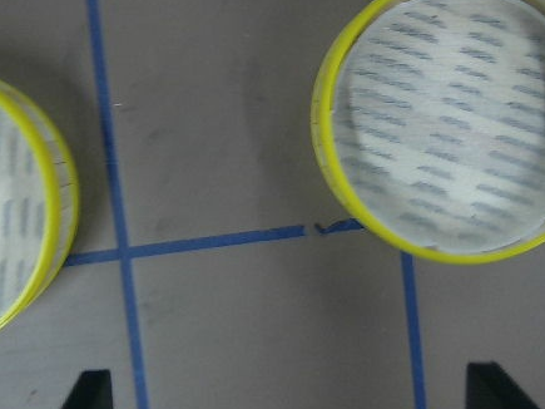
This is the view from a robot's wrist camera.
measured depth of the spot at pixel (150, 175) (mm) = 470
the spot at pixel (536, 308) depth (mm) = 502
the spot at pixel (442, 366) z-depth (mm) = 504
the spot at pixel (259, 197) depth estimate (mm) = 477
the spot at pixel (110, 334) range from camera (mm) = 486
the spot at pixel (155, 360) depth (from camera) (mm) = 490
